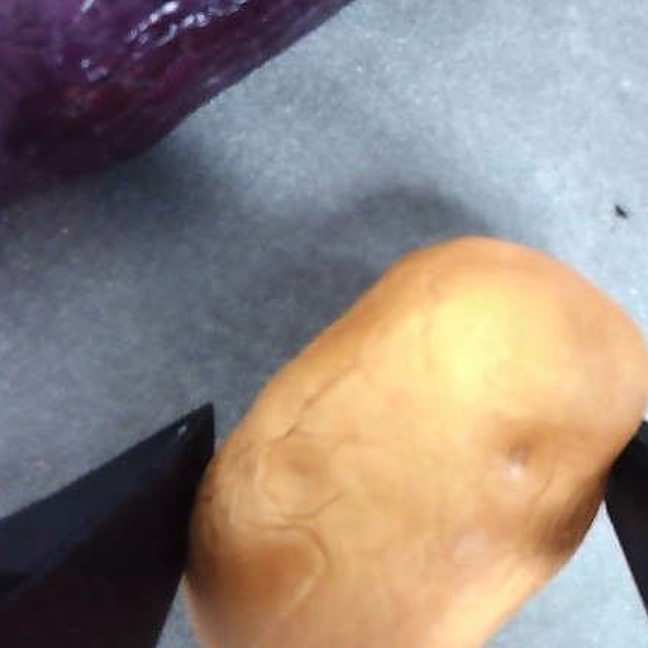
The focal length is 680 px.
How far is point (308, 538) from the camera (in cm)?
9.6
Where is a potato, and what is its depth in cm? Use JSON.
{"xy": [423, 438], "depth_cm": 9.8}
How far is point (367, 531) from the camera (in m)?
0.096
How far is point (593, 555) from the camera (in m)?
0.166
